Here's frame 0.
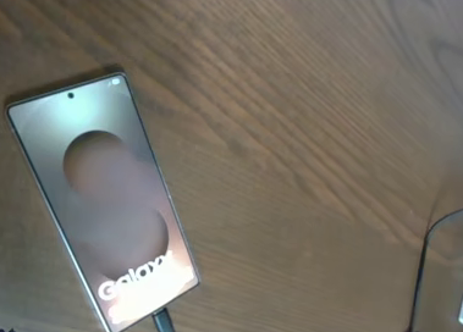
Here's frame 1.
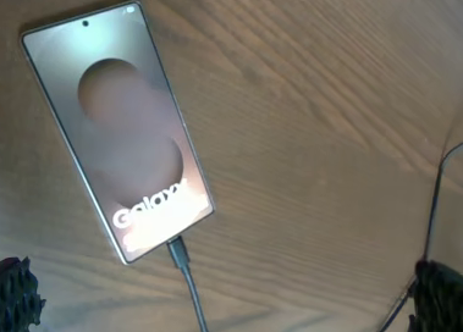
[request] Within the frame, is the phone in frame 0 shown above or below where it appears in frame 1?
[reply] below
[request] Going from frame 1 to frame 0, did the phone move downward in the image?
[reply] yes
